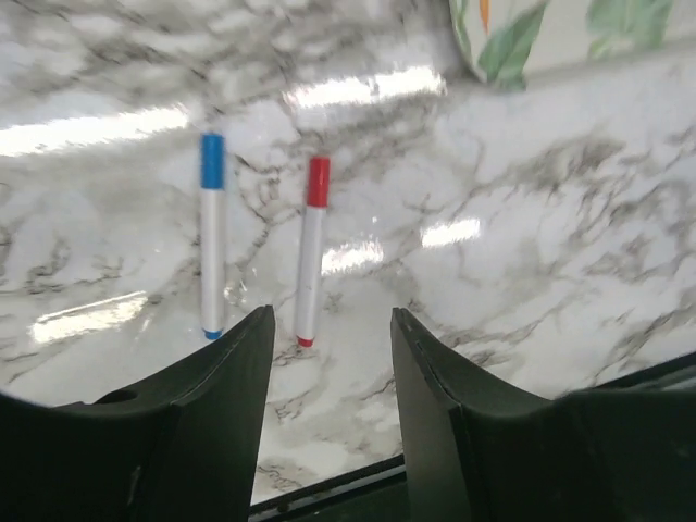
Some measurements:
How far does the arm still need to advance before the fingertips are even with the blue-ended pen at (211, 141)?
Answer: about 12.3 centimetres
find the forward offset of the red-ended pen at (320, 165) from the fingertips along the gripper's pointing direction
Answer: about 13.0 centimetres
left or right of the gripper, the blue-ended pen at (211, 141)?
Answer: left
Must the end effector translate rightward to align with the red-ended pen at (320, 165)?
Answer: no
